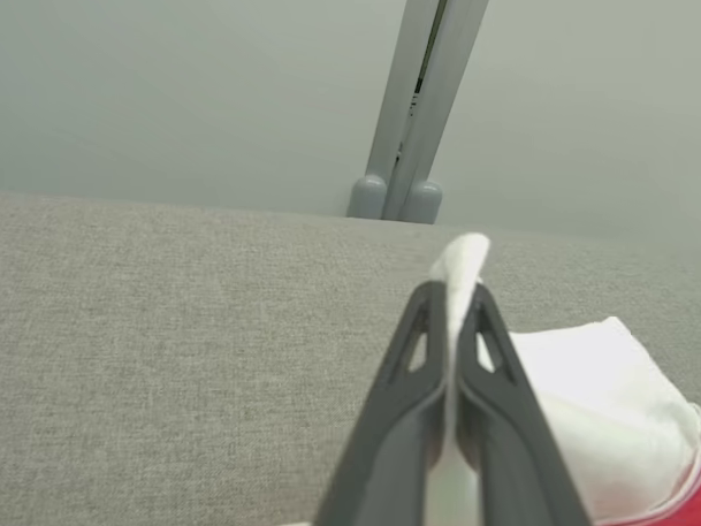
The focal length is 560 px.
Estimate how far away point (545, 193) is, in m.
0.73
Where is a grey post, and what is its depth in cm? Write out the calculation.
Location: (440, 48)
Opposite edges: (398, 34), (469, 53)
Size in the image = √((469 − 398)² + (53 − 34)²) = 73 px
True size ≈ 7.6 cm
Depth = focal length × true size / size in the image = 560 × 7.6 / 73 = 58.3 cm
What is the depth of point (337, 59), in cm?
55.1
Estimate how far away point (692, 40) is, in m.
0.63
